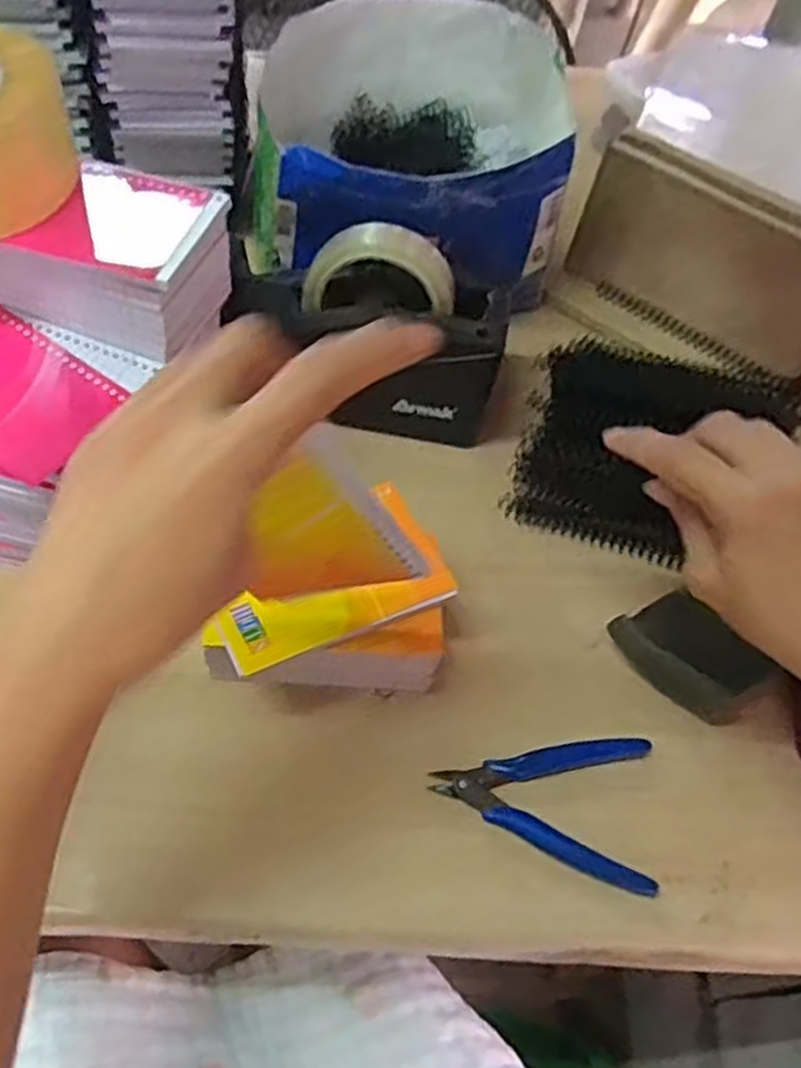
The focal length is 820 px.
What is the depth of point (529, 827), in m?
0.44
